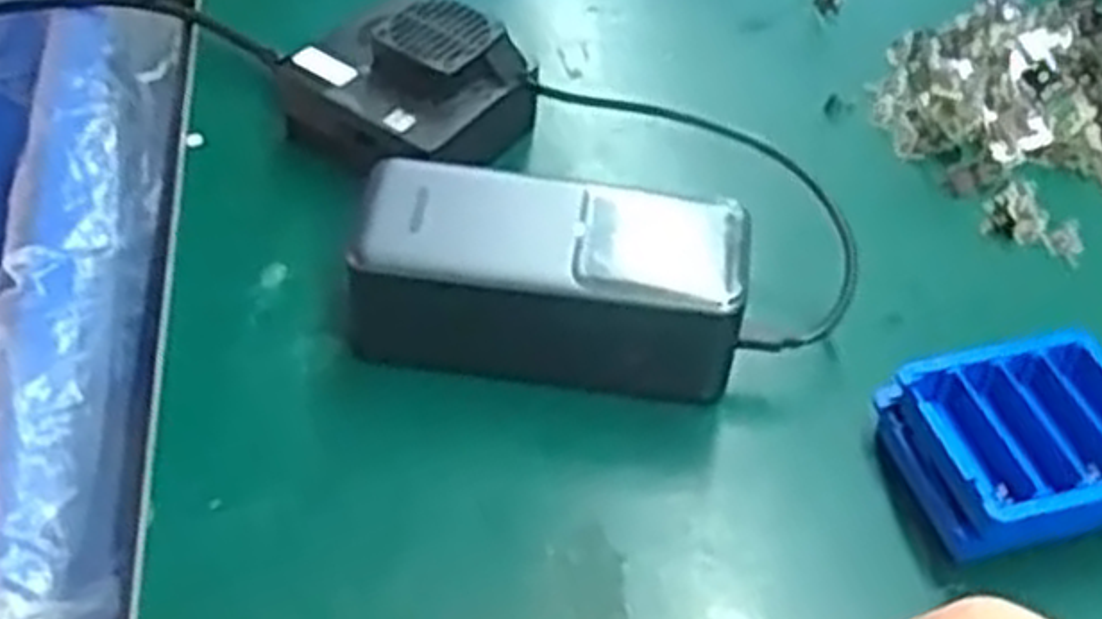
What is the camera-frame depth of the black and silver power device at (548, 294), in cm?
45.2
